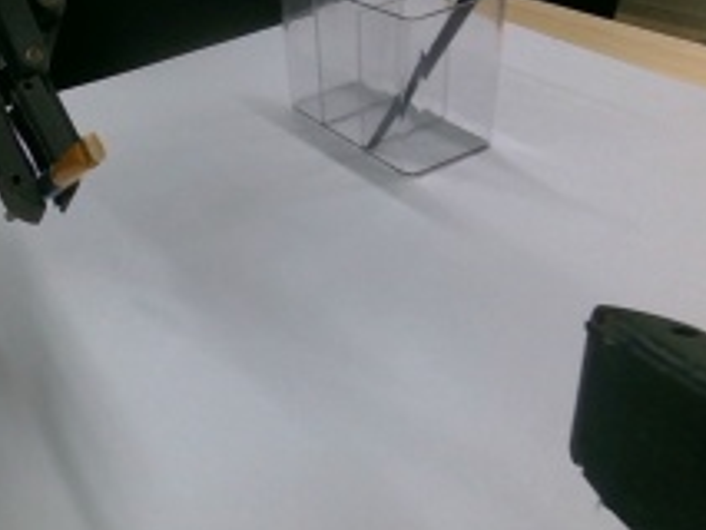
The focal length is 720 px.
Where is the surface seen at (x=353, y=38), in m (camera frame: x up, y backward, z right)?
(0.119, -0.390, -0.002)

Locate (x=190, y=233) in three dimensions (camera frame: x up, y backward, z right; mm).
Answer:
(17, -370, -85)

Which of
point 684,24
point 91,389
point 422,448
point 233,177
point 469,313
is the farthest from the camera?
point 684,24

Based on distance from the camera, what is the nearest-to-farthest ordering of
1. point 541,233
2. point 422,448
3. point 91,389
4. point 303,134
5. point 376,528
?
point 376,528 < point 422,448 < point 91,389 < point 541,233 < point 303,134

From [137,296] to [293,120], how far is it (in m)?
0.18

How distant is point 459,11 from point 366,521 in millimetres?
247

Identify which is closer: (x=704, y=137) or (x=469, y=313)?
(x=469, y=313)

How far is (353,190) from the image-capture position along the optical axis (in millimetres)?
395

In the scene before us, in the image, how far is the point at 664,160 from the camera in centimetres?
40.0

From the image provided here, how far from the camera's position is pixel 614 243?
1.137 feet

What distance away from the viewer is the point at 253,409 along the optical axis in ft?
0.89

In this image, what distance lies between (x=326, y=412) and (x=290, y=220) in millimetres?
133

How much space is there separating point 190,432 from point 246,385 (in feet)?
0.10

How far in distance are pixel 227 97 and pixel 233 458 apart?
318 mm

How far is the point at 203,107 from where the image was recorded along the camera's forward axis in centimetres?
49.5

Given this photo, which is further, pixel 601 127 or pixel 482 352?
pixel 601 127

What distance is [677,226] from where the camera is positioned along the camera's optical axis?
1.163 feet

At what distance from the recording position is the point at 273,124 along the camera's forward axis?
0.47 metres

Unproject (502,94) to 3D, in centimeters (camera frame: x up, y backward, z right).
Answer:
(10.5, -47.3, 8.8)

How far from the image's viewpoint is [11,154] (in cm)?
20.6

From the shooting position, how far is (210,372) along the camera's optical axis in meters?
0.29

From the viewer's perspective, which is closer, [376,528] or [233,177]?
[376,528]

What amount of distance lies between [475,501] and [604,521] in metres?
0.04
